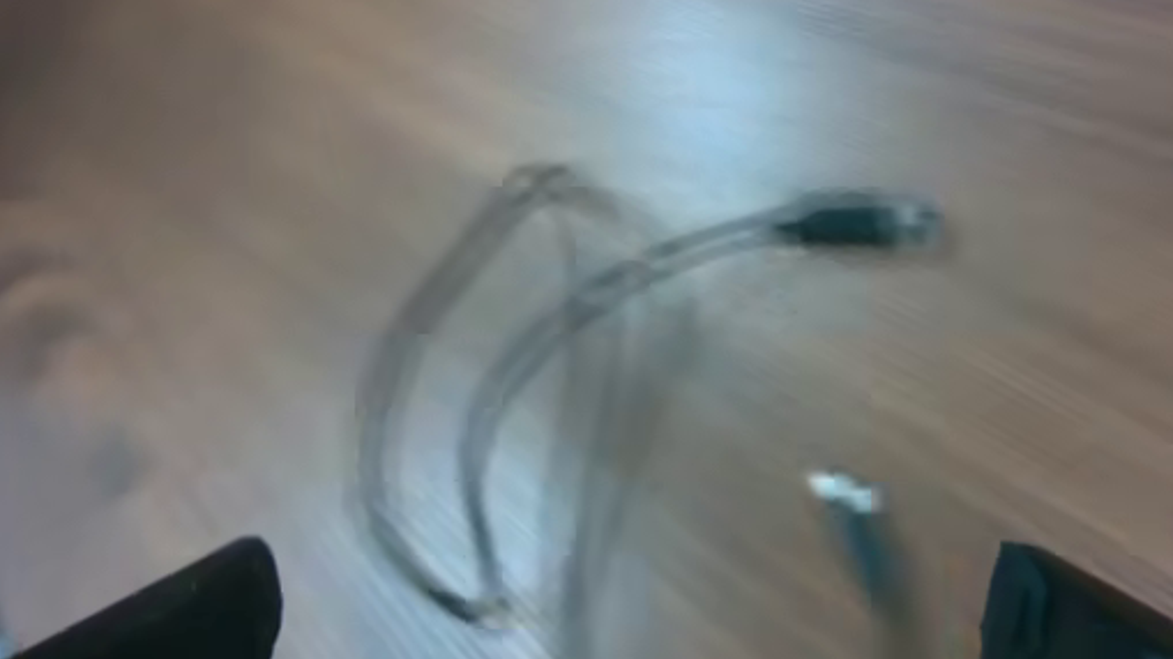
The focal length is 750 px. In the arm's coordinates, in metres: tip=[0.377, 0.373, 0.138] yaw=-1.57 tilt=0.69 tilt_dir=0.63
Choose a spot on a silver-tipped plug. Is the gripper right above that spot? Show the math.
Silver-tipped plug: at (849, 496)
Where the gripper would land: (856, 469)
Gap right in the picture: about -0.002 m
Gap up in the picture: about -0.009 m
Picture right, in the arm's axes = (cos(yaw), sin(yaw)) = (cos(-1.57), sin(-1.57)) = (0.001, -1.000)
Picture up, in the arm's axes = (-sin(yaw), cos(yaw)) = (1.000, 0.001)
Move = gap right * picture right + gap up * picture up = -0.002 * (0.001, -1.000) + (-0.009) * (1.000, 0.001) = (-0.009, 0.002) m
New position = tip + move = (0.377, 0.373) + (-0.009, 0.002) = (0.368, 0.375) m
Distance to move = sqrt((-0.009)^2 + 0.002^2) = 0.009 m
Lined up (within 0.02 m)? 0.009 < 0.02, so yes
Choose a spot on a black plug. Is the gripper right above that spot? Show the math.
Black plug: at (858, 226)
Where the gripper would land: (856, 469)
Gap right in the picture: about 0.003 m
Gap up in the picture: about 0.073 m
Picture right, in the arm's axes = (cos(yaw), sin(yaw)) = (cos(-1.57), sin(-1.57)) = (0.001, -1.000)
Picture up, in the arm's axes = (-sin(yaw), cos(yaw)) = (1.000, 0.001)
Move = gap right * picture right + gap up * picture up = 0.003 * (0.001, -1.000) + 0.073 * (1.000, 0.001) = (0.073, -0.003) m
New position = tip + move = (0.377, 0.373) + (0.073, -0.003) = (0.450, 0.370) m
Distance to move = sqrt(0.073^2 + (-0.003)^2) = 0.073 m
Lined up (within 0.02 m)? 0.073 >= 0.02, so no
